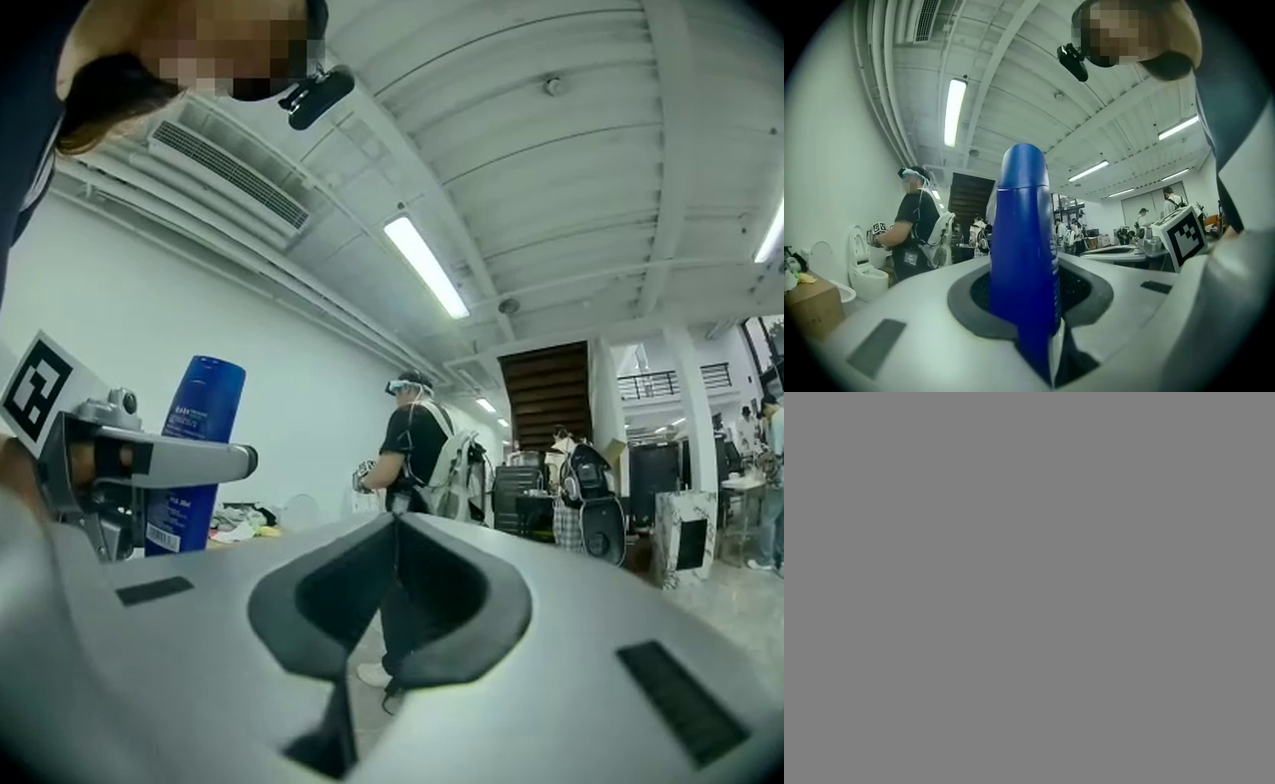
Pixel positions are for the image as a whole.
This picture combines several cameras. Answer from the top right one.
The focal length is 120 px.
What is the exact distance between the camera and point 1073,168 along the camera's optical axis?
11.077 ft

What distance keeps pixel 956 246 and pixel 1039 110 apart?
111.64 inches

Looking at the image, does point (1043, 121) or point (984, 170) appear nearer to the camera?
point (1043, 121)

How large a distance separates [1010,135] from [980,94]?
3.352 feet

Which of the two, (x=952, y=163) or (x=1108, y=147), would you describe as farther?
(x=952, y=163)

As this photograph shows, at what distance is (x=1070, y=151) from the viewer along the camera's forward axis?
260.5 cm

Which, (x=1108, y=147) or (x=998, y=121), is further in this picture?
(x=1108, y=147)

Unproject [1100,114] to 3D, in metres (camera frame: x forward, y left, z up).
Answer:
(1.527, -1.212, 1.390)

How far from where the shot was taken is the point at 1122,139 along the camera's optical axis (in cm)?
206.4

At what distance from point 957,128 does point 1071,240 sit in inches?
143.66

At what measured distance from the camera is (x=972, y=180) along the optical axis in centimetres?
341.4

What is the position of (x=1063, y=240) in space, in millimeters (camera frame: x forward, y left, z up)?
(3174, -1021, -1291)

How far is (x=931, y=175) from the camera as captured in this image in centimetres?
282.9

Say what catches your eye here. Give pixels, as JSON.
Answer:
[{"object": "bottle", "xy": [1024, 252]}]

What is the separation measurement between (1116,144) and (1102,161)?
1.797ft

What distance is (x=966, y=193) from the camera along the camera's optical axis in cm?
370.0

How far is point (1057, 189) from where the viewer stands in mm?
4578

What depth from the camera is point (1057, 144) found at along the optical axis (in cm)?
238.3
